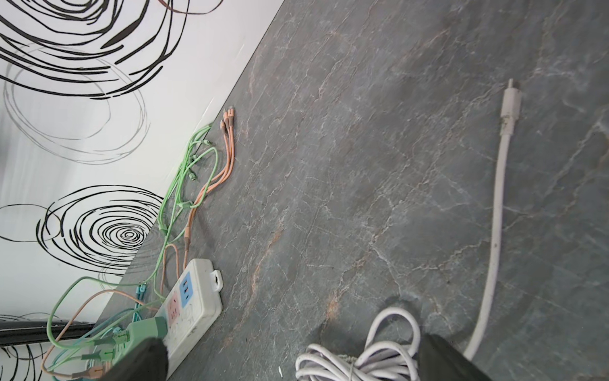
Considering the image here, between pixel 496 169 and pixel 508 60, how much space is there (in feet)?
0.222

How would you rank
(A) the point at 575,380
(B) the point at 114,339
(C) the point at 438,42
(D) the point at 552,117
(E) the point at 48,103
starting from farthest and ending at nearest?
1. (E) the point at 48,103
2. (B) the point at 114,339
3. (C) the point at 438,42
4. (D) the point at 552,117
5. (A) the point at 575,380

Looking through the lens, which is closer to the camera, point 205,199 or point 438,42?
point 438,42

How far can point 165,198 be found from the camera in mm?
561

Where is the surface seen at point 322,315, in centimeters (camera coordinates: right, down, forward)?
(1.4, 10.3, 23.8)

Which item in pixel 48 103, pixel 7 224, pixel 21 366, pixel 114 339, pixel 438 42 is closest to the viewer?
pixel 438 42

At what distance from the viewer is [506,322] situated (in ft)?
0.507

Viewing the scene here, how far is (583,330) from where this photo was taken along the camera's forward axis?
0.444 feet

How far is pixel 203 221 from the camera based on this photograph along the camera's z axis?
428mm

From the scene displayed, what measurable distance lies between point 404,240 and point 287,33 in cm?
30.4

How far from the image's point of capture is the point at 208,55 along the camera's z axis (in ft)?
1.463

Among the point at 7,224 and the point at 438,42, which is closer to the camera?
the point at 438,42

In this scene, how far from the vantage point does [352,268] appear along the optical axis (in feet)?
0.746

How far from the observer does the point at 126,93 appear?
441 mm

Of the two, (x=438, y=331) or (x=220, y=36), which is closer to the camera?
(x=438, y=331)

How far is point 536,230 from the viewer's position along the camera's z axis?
15.5cm

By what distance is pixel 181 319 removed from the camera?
34.6 cm

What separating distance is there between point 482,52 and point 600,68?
0.062 meters

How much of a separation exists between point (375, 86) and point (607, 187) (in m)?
0.163

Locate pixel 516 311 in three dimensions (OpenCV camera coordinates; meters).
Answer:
(0.115, 0.061, 0.153)

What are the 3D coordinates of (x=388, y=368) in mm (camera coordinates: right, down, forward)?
(56, 112, 184)

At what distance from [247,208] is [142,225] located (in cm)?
44.7

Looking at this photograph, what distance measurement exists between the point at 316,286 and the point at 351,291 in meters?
0.037
